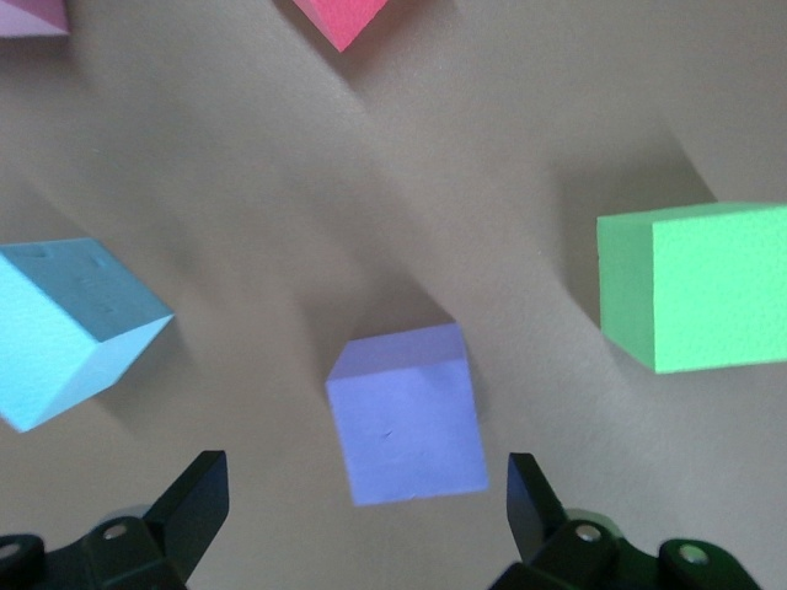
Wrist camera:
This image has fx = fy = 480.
Measured in the wrist cam image, the green block at [692, 277]'s vertical distance from the end effector's aim line is 69 millimetres up.
Distance from the fingertips to the blue block at [78, 316]: 145 millimetres.
The jaws are nearer to one of the purple-blue block at [400, 387] and the pink block at [340, 19], namely the purple-blue block.
